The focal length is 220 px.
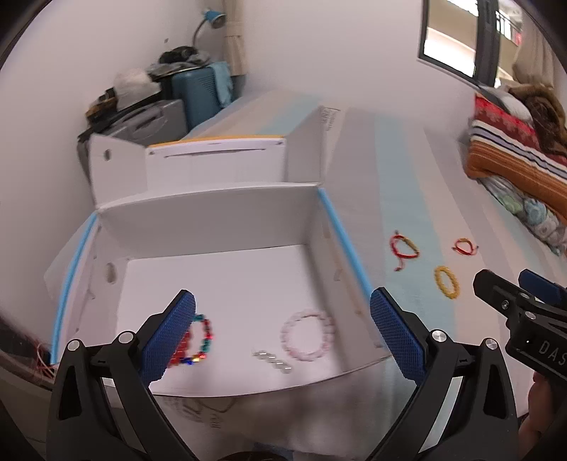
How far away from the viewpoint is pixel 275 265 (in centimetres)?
34.0

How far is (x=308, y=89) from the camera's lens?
1.029 metres

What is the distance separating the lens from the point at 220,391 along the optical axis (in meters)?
0.204

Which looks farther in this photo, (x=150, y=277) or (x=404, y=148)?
(x=404, y=148)

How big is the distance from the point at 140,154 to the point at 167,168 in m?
0.078

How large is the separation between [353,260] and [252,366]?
0.176 metres

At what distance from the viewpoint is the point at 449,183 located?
0.614 meters

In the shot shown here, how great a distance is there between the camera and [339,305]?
256 mm

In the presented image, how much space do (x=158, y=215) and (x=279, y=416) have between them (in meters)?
0.309

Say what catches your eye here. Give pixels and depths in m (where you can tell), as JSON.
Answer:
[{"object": "open white box", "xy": [220, 220], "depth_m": 0.303}, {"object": "pale pink bead bracelet", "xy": [308, 335]}, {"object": "blue suitcase", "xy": [198, 92], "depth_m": 0.787}, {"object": "multicoloured bead bracelet", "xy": [201, 340]}]

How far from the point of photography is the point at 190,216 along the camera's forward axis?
0.287m

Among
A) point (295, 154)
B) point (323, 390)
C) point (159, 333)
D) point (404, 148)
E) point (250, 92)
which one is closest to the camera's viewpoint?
point (159, 333)

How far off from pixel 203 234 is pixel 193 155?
24.4cm

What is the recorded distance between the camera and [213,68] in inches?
32.14

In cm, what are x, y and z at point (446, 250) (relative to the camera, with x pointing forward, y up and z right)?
(37.9, -3.8, 36.1)

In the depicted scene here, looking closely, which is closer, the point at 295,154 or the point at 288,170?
the point at 295,154

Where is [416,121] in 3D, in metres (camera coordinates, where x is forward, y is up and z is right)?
(0.950, 0.641, 0.769)

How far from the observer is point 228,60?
0.870 m
